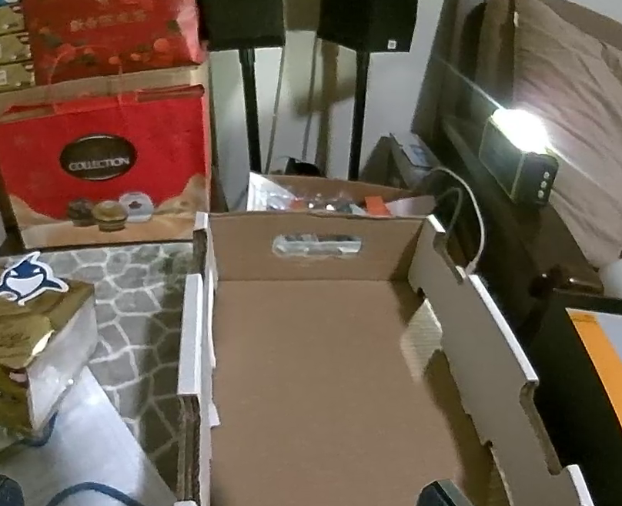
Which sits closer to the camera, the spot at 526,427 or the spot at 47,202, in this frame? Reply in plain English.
The spot at 526,427 is nearer.
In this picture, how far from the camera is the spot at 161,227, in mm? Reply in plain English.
I'd estimate 722 millimeters.
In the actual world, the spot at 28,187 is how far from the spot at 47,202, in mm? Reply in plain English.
Straight line: 40 millimeters.
